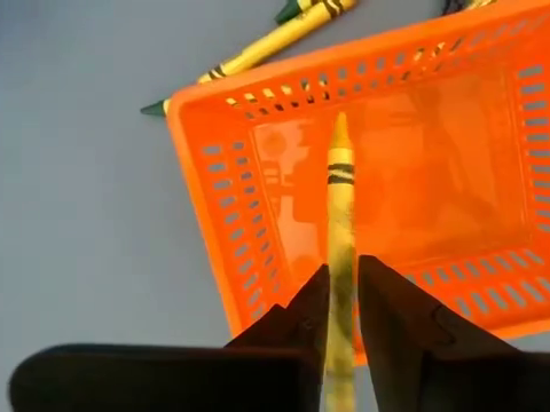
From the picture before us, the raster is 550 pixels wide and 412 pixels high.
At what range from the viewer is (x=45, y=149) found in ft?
0.657

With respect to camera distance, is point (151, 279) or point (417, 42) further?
point (151, 279)

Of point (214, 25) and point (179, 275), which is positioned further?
point (179, 275)

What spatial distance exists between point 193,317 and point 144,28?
15.1 cm

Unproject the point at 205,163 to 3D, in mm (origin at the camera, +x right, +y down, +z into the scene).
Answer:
(-25, -16, 136)

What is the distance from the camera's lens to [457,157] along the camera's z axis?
0.561 ft

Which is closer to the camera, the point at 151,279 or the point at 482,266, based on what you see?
the point at 482,266

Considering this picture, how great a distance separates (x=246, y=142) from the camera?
0.178 meters

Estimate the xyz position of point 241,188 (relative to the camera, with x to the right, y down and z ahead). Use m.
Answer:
(-0.014, -0.008, 0.162)

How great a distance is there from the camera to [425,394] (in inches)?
2.20

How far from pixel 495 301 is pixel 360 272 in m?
0.089

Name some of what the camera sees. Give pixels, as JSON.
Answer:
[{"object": "yellow crayon", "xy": [338, 206]}]

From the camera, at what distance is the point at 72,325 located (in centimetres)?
22.1

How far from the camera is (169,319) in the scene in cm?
21.2

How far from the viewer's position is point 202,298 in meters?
0.207

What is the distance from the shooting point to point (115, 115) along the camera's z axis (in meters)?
0.192

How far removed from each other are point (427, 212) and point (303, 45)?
10.0 centimetres

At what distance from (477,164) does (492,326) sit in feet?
0.254
